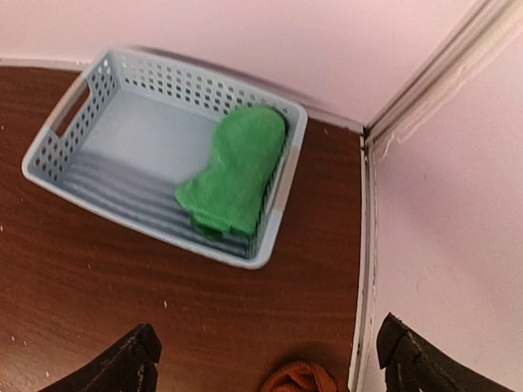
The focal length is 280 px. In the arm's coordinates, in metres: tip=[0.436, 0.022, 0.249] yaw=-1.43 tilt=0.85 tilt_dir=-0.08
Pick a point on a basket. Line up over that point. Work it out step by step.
Basket: at (135, 142)
Where the gripper would land: (221, 317)
Offset right in the picture: about -0.132 m
Offset up in the picture: about 0.220 m
Picture right, in the arm's axes = (cos(yaw), sin(yaw)) = (cos(-1.43), sin(-1.43)) = (0.140, -0.990)
Picture up, in the arm's axes = (-sin(yaw), cos(yaw)) = (0.990, 0.140)
Move = offset right * picture right + offset up * picture up = -0.132 * (0.140, -0.990) + 0.220 * (0.990, 0.140) = (0.199, 0.161) m
Target = tip + move = (0.436, 0.022) + (0.199, 0.161) = (0.635, 0.183) m
Length of the move = sqrt(0.199^2 + 0.161^2) = 0.256 m
Lined up already (within 0.02 m)? 0.256 >= 0.02, so no
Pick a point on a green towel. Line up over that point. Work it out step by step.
Green towel: at (222, 198)
Where the gripper would land: (221, 317)
Offset right in the picture: about -0.008 m
Offset up in the picture: about 0.124 m
Picture right, in the arm's axes = (cos(yaw), sin(yaw)) = (cos(-1.43), sin(-1.43)) = (0.140, -0.990)
Picture up, in the arm's axes = (-sin(yaw), cos(yaw)) = (0.990, 0.140)
Move = offset right * picture right + offset up * picture up = -0.008 * (0.140, -0.990) + 0.124 * (0.990, 0.140) = (0.122, 0.025) m
Target = tip + move = (0.436, 0.022) + (0.122, 0.025) = (0.558, 0.047) m
Length of the move = sqrt(0.122^2 + 0.025^2) = 0.125 m
Lined up already (within 0.02 m)? 0.125 >= 0.02, so no
